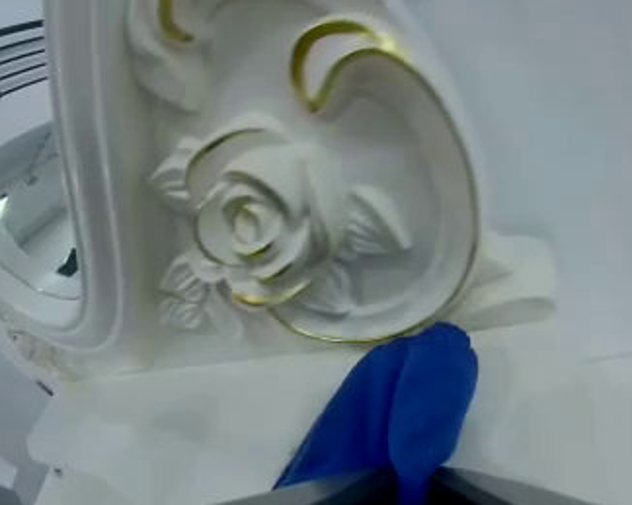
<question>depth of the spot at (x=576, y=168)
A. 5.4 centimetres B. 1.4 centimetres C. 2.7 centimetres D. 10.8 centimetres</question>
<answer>D</answer>
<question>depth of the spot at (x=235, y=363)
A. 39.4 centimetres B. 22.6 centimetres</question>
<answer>B</answer>
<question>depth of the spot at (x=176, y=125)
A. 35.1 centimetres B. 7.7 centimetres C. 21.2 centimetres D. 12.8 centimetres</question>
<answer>D</answer>
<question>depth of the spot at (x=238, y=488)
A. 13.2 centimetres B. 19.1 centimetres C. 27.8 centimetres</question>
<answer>A</answer>
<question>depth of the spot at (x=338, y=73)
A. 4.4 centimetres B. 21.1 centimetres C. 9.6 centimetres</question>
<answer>C</answer>
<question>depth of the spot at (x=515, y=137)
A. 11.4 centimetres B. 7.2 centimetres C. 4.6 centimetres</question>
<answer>A</answer>
